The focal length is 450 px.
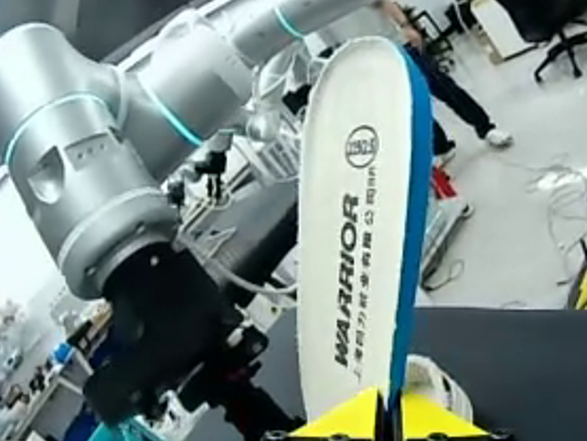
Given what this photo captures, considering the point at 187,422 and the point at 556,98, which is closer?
the point at 187,422

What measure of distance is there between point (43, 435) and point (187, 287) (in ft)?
14.49

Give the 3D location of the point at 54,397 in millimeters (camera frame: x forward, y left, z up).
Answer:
(3588, 2360, -1600)

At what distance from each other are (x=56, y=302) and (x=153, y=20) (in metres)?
2.99

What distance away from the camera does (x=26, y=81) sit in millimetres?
291

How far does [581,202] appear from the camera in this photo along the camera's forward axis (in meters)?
1.56

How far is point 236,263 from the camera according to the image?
1377 millimetres

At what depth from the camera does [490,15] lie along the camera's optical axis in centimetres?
340.6

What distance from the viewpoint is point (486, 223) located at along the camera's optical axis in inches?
78.00

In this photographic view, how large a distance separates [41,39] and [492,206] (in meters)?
2.12

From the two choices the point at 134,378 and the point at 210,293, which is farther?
the point at 210,293

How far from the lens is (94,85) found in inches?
12.77

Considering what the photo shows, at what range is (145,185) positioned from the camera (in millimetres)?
294

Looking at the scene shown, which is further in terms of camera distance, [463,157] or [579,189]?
[463,157]

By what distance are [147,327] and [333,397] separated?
155mm

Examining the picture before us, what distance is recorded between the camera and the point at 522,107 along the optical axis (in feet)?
8.81

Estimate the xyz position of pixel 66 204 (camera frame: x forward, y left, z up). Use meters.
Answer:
(0.263, 0.148, 0.011)

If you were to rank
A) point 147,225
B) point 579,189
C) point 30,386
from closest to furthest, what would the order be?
point 147,225
point 579,189
point 30,386

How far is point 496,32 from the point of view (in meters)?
3.50

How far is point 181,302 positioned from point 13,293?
15.041ft

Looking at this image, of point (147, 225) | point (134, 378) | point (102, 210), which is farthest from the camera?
point (147, 225)

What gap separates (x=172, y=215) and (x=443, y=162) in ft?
9.25

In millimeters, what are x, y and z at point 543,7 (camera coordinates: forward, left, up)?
(2445, -1612, 1485)
